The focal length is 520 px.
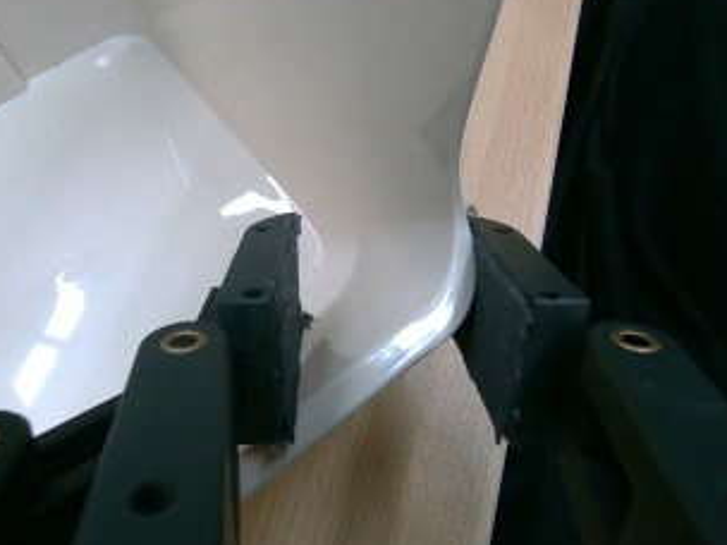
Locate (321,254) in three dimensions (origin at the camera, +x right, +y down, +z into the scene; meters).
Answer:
(-0.013, -0.005, 0.153)

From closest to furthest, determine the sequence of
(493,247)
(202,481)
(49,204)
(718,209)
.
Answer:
(202,481) → (493,247) → (49,204) → (718,209)

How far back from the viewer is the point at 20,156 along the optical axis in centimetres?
16.0

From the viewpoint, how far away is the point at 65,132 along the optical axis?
0.538 feet

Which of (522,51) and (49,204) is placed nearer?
(49,204)

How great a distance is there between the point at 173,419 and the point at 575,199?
0.17m

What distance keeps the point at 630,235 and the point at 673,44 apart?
80mm

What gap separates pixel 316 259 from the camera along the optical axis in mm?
152

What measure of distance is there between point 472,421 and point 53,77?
17.4cm

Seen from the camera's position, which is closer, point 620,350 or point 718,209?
point 620,350

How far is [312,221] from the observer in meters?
0.16

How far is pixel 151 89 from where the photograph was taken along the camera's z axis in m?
0.17

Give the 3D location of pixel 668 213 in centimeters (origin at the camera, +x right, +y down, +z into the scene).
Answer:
(10.6, -2.0, 18.5)

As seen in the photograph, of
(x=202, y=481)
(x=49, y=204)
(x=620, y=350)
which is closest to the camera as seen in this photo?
(x=202, y=481)

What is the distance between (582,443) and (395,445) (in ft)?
0.21

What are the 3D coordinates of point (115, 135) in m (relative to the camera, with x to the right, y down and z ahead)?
(-0.081, -0.045, 0.165)

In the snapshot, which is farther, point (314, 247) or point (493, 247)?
point (314, 247)

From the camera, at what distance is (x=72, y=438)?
6.6 centimetres

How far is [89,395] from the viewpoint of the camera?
12.8cm

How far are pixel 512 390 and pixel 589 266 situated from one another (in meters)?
0.12

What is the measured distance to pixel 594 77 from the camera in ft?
0.68

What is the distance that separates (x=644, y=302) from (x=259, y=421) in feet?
0.49

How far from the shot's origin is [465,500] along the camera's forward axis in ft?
0.43
